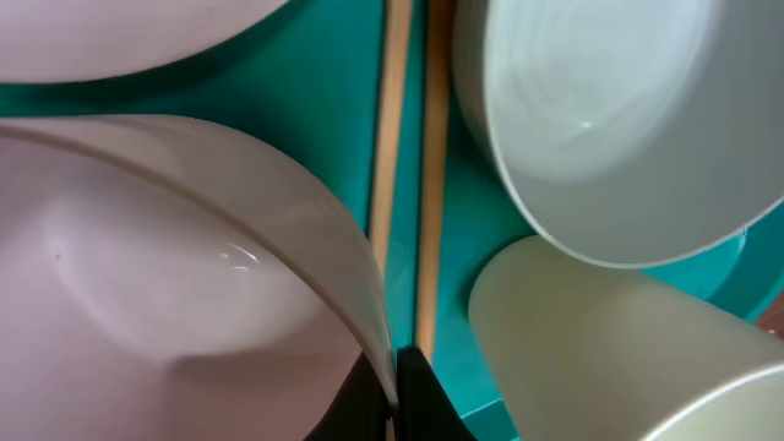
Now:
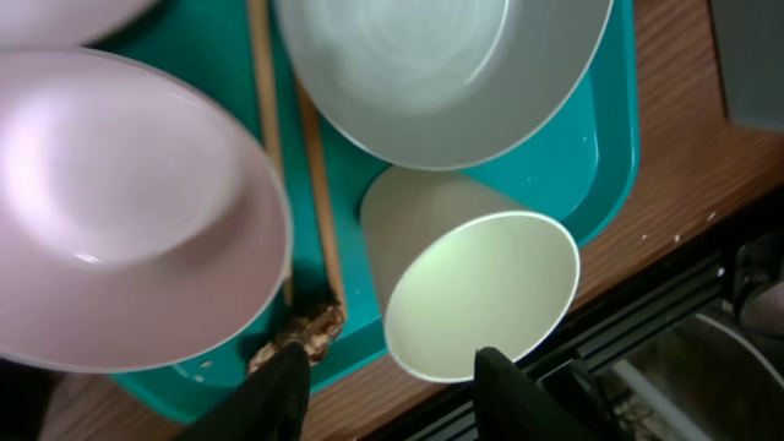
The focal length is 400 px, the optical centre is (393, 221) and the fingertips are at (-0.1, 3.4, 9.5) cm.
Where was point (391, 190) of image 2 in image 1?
[525, 275]
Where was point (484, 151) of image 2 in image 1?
[674, 248]
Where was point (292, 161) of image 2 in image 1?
[400, 232]
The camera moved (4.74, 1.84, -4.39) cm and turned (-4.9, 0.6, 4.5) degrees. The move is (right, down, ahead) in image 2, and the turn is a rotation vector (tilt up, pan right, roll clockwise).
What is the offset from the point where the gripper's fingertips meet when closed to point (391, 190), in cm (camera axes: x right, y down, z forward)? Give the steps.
In image 1: (525, 275)
Lens distortion: small
Corrected for the turn = (525, 275) rotated by (4.9, -0.6, -4.5) degrees = (522, 230)
Parallax in x = 522 - 391 = 131 px
Pixels from centre = 522 - 393 = 129 px
Depth = (focal length * move right - pixels from centre * move ahead) / parallax = (400 * 4.74 - 129 * (-4.39)) / 131 = (1896 - (-566.31)) / 131 = 2462.31 / 131 = 18.8 cm
Right of the camera = (x - centre x) * depth / focal length = (391 - 393) * 18.8 / 400 = -0.1 cm
Down from the camera = (y - centre y) * depth / focal length = (190 - 221) * 18.8 / 400 = -1.5 cm
Offset = (right, down, depth) - fingertips = (-0.1, -1.5, 18.8) - (-0.1, 3.4, 9.5) = (0.0, -4.9, 9.3) cm
Between the fingers? no
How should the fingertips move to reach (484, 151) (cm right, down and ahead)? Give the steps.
In image 1: (674, 248)
Lens distortion: small
Corrected for the turn = (674, 248) rotated by (4.9, -0.6, -4.5) degrees = (668, 192)
Parallax in x = 668 - 484 = 184 px
Pixels from centre = 668 - 393 = 275 px
Depth = (focal length * move right - pixels from centre * move ahead) / parallax = (400 * 4.74 - 275 * (-4.39)) / 184 = (1896 - (-1207.25)) / 184 = 3103.25 / 184 = 16.9 cm
Right of the camera = (x - centre x) * depth / focal length = (484 - 393) * 16.9 / 400 = 3.8 cm
Down from the camera = (y - centre y) * depth / focal length = (151 - 221) * 16.9 / 400 = -3.0 cm
Offset = (right, down, depth) - fingertips = (3.8, -3.0, 16.9) - (-0.1, 3.4, 9.5) = (3.9, -6.4, 7.4) cm
Between the fingers? no
